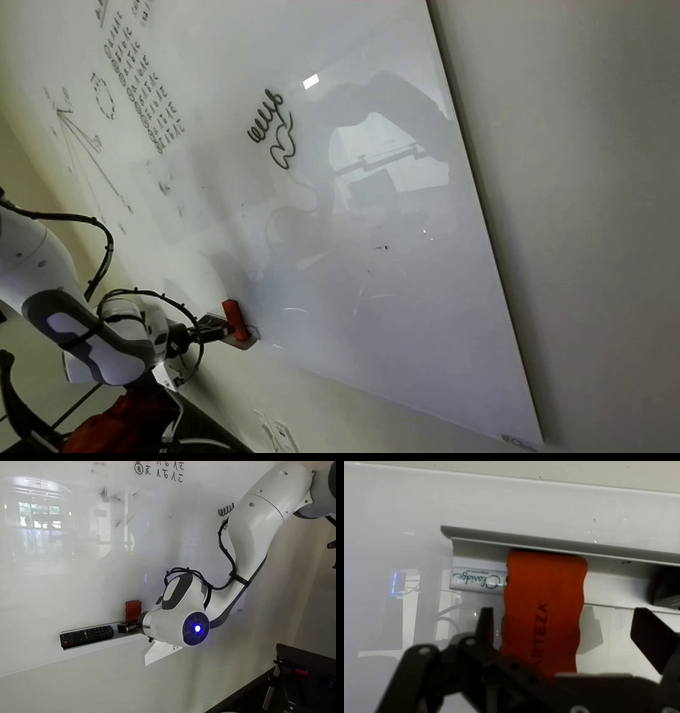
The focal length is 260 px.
Q: How far off is the tray at (476, 535) from whoever took this picture? Round it.
A: About 15 centimetres.
Q: I'd like the distance from the camera to the point at (607, 479). Round it.
A: About 22 centimetres.
Q: At what distance from the camera does the point at (418, 490) appear? Round it.
A: About 22 centimetres.
